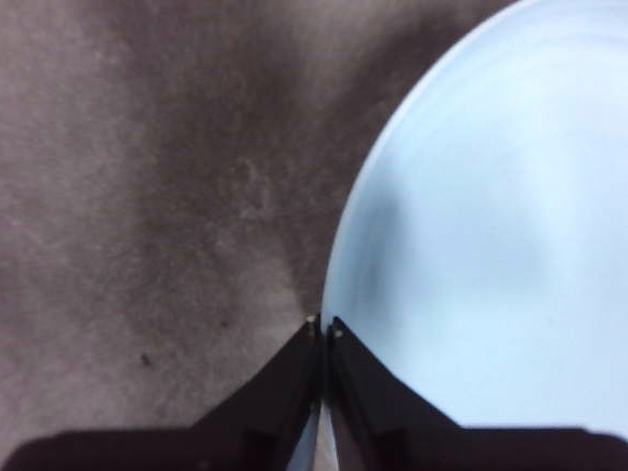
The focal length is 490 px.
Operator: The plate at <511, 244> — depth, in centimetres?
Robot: 16.9 cm
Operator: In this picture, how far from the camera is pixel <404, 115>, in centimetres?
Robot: 14.7 cm
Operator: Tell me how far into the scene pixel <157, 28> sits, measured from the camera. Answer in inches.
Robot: 7.4 in
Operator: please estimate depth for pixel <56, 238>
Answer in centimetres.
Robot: 18.1 cm
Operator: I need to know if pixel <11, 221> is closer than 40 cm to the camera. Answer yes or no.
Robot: Yes
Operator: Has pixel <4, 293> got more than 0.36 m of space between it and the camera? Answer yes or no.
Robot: No
